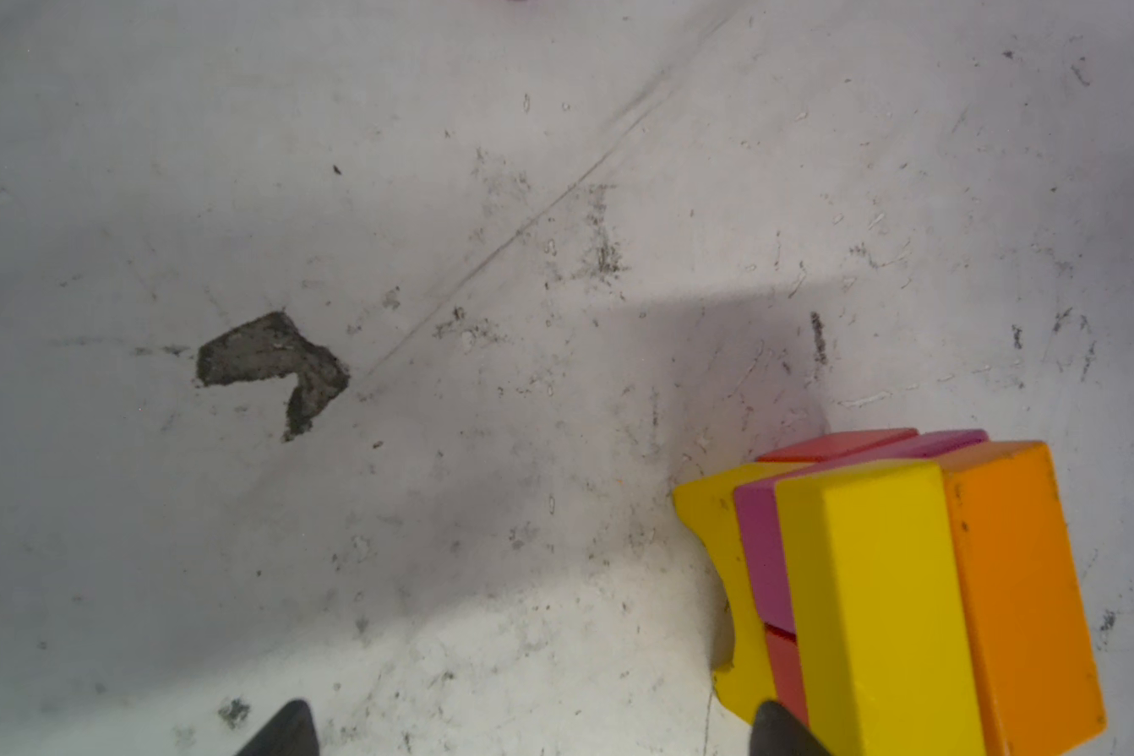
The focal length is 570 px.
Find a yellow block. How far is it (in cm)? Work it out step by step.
Location: (885, 652)
Edges: (799, 652), (965, 626)
Span in pixels = sqrt((965 - 799)^2 + (652 - 626)^2) = 168 px
Physical span: about 3.1 cm
Depth = focal length * physical span / span in pixels = 570 * 3.1 / 168 = 10.5 cm
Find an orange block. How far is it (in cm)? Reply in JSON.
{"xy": [1042, 708], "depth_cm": 11.3}
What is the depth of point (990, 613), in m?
0.111
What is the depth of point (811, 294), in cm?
17.7
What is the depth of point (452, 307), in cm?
14.6
